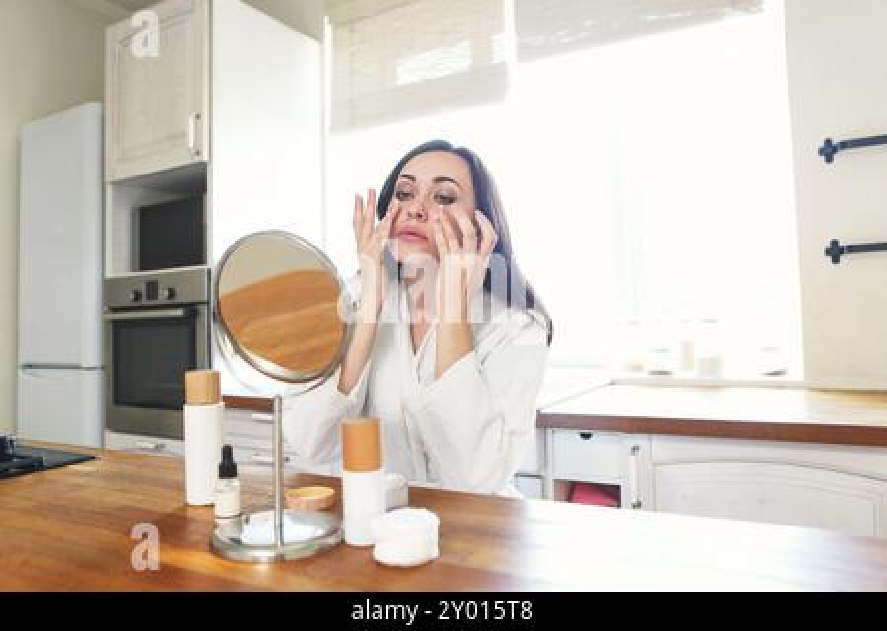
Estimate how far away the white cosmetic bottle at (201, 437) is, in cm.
82.2
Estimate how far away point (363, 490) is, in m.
0.658
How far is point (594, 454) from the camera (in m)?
1.437
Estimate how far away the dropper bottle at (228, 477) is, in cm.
73.5
